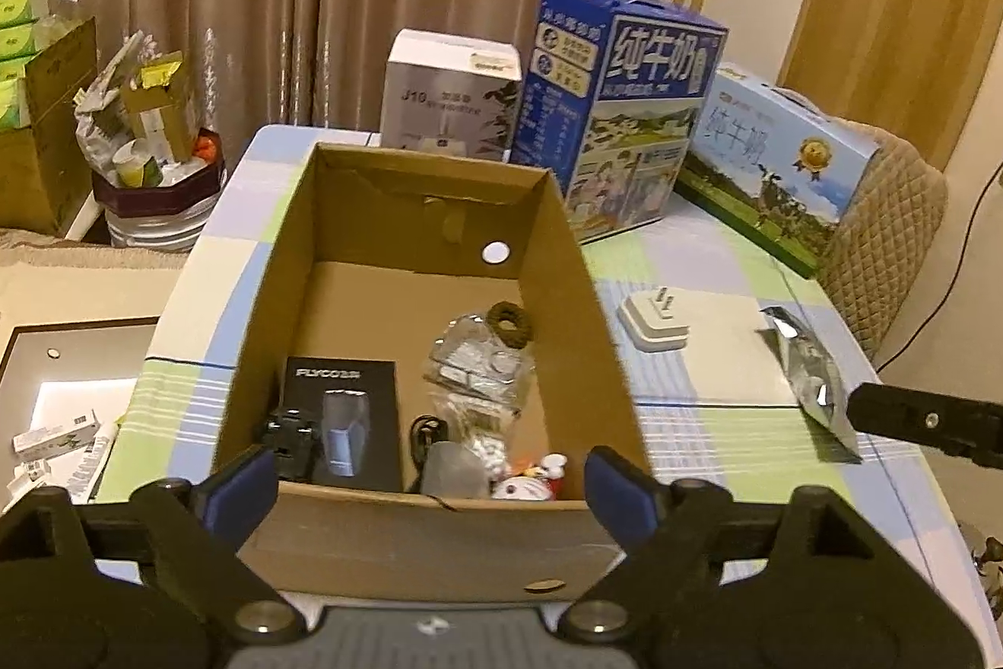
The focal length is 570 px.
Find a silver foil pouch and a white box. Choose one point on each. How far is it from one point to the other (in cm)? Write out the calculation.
Silver foil pouch: pixel (810, 379), depth ~ 47.7 cm
White box: pixel (452, 88), depth ~ 53.5 cm
Offset in the image plane ~ 46.3 cm
Depth offset = 53.5 - 47.7 = 5.8 cm
Distance = sqrt(offset in the image plane**2 + depth offset**2) = sqrt(46.3**2 + 5.8**2) = 46.7 cm
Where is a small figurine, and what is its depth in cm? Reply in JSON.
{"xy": [536, 473], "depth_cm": 36.9}
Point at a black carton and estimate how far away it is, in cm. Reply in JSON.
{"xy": [344, 420], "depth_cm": 36.4}
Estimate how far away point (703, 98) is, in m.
0.592
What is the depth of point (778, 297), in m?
0.630
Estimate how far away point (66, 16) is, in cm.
101.1
